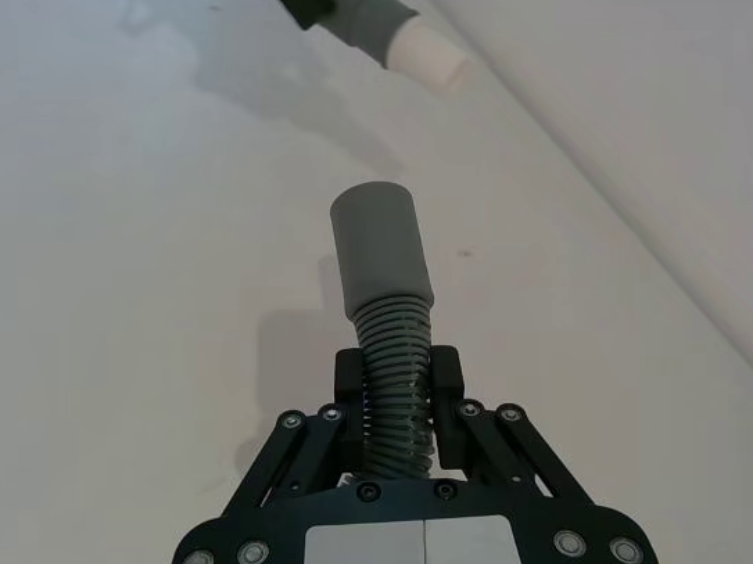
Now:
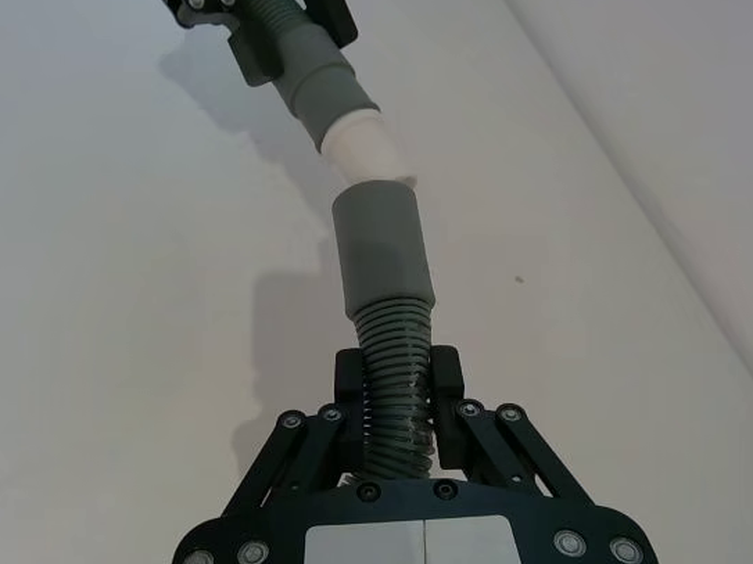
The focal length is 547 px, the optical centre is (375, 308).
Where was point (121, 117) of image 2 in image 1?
[1, 173]
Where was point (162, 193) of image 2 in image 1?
[53, 239]
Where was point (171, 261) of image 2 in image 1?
[70, 303]
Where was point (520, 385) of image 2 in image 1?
hidden
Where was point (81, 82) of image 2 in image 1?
out of view
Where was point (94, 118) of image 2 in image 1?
out of view
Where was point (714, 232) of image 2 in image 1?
[619, 178]
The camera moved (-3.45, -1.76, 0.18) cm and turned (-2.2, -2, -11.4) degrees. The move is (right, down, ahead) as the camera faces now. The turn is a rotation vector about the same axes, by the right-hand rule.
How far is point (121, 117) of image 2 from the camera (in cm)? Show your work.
Match in image 1: (1, 173)
Lens distortion: small
Corrected for the turn = (1, 173) rotated by (2.2, 2, 11.4) degrees = (59, 85)
Disparity in x = 59 - 121 = -62 px
Pixels from centre = 59 - 375 = -316 px
Depth = (focal length * move right - pixels from centre * move ahead) / disparity = (547 * (-3.45) - (-316) * 0.18) / (-62) = (-1887.15 - (-56.88)) / (-62) = -1830.27 / (-62) = 29.5 cm
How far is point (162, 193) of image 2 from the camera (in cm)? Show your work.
Match in image 1: (53, 239)
Lens distortion: small
Corrected for the turn = (53, 239) rotated by (2.2, 2, 11.4) degrees = (97, 159)
Disparity in x = 97 - 162 = -65 px
Pixels from centre = 97 - 375 = -278 px
Depth = (focal length * move right - pixels from centre * move ahead) / disparity = (547 * (-3.45) - (-278) * 0.18) / (-65) = (-1887.15 - (-50.04)) / (-65) = -1837.11 / (-65) = 28.3 cm
